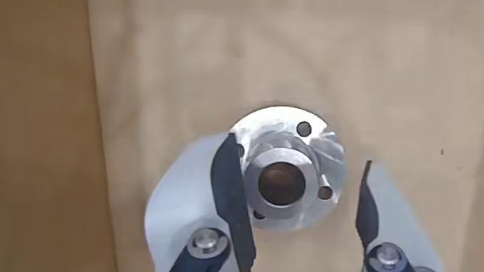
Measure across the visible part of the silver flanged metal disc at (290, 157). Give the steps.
Real span ≈ 5.5 cm
Endpoints: (278, 105), (307, 227)
Span in pixels = √((307 − 278)² + (227 − 105)²) = 125 px
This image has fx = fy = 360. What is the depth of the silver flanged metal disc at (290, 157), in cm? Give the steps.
Distance from the camera = focal length × real span ÷ span in pixels = 360 × 5.5 ÷ 125 = 15.8 cm
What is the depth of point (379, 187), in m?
0.121
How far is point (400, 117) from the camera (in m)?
0.168
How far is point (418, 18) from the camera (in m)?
0.155
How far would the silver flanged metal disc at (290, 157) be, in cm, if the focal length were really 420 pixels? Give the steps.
Distance from the camera = focal length × real span ÷ span in pixels = 420 × 5.5 ÷ 125 = 18.5 cm
